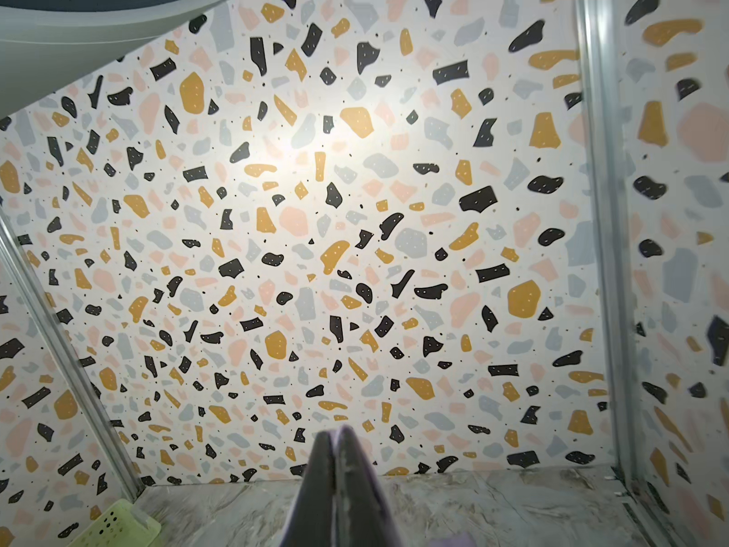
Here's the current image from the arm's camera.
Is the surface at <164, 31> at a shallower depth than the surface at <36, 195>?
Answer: Yes.
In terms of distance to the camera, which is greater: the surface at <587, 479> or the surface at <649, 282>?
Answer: Probably the surface at <587, 479>.
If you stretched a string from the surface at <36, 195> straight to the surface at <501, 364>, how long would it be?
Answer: 41.6 inches or so.
